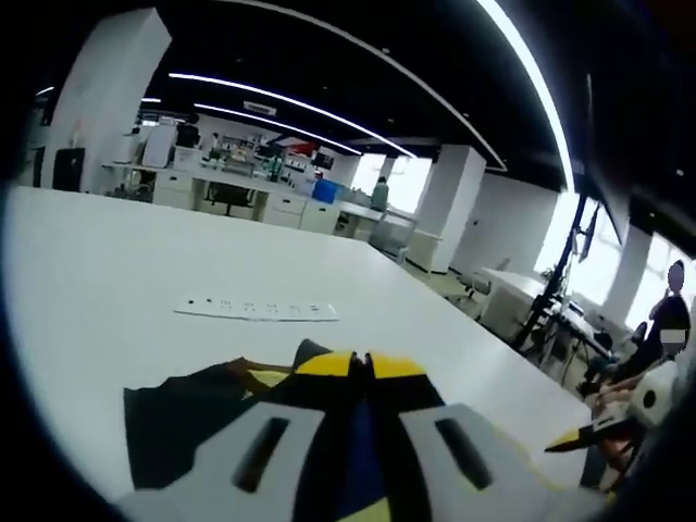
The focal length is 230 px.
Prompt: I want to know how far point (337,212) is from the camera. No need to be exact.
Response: 99 in

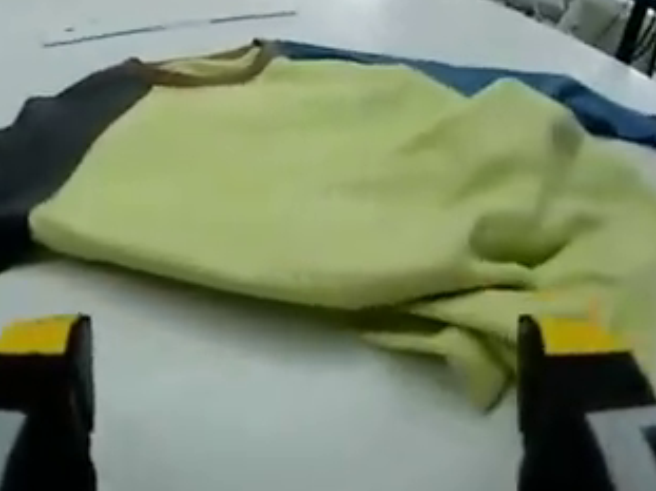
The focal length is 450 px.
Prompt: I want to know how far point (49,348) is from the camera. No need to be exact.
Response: 3 in

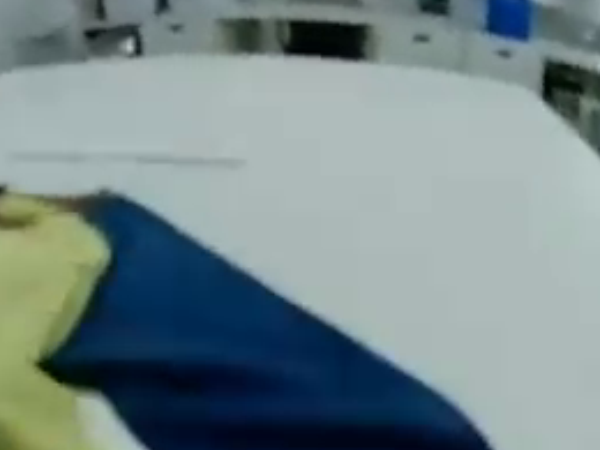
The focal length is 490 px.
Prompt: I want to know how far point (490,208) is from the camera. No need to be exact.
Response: 15 in

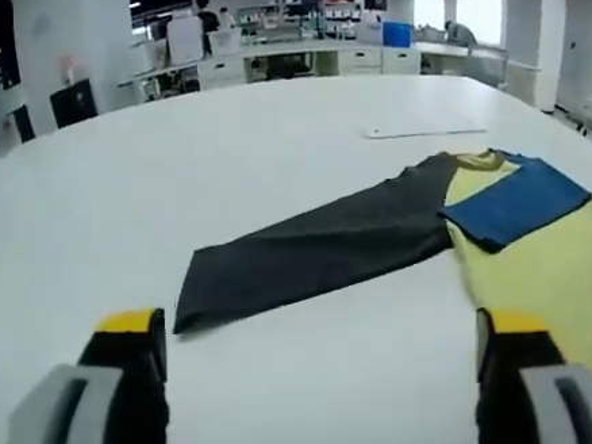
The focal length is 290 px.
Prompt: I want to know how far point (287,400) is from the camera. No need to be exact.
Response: 7 in

